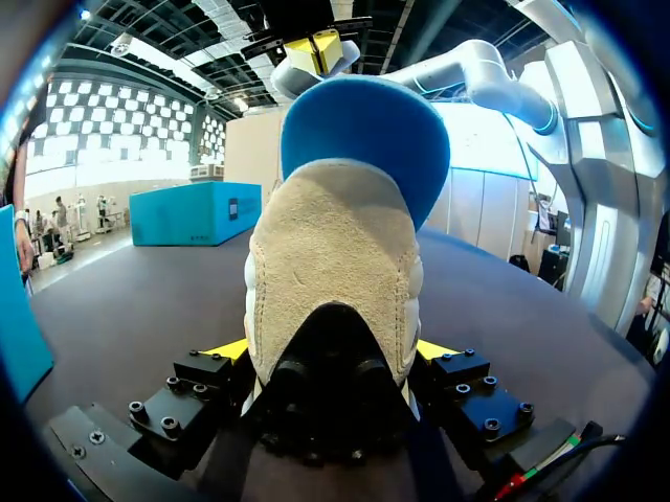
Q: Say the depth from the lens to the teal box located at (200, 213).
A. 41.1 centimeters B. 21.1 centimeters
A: A
